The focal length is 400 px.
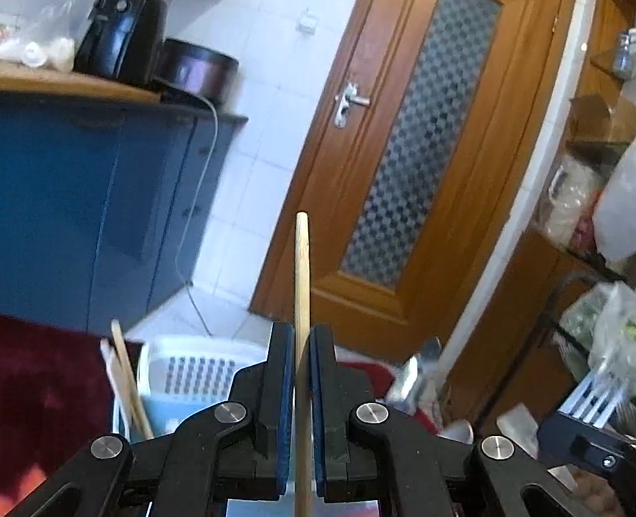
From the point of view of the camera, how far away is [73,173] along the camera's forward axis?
0.69 m

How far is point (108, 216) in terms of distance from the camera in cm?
89.2

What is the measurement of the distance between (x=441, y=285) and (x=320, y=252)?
515 millimetres

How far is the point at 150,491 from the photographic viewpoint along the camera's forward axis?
0.208 ft

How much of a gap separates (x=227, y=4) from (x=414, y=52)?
793 millimetres

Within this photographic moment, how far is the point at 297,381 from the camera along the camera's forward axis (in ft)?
0.38

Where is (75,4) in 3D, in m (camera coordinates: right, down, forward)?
(-0.659, -0.678, 0.776)

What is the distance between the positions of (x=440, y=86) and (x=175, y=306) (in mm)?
1362

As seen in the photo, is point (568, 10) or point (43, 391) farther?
point (568, 10)

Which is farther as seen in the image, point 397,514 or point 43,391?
point 43,391

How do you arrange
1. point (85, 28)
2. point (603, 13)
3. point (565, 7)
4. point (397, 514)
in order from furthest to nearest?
1. point (565, 7)
2. point (603, 13)
3. point (85, 28)
4. point (397, 514)

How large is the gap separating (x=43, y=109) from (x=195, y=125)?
0.66 m

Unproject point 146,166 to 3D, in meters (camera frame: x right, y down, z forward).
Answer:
(-0.458, -0.241, 0.983)

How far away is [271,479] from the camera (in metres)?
0.07

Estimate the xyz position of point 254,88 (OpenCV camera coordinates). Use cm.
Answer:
(-25.1, -67.7, 148.5)

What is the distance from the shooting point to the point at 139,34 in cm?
90.9

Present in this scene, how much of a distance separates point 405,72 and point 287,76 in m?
0.46

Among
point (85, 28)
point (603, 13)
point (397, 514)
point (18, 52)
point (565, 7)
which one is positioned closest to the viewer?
point (397, 514)

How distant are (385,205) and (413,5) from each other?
810 millimetres

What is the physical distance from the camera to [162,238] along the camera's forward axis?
4.180 ft

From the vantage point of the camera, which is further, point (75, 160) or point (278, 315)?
point (278, 315)

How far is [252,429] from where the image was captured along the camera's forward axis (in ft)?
0.26

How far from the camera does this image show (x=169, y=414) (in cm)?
21.2
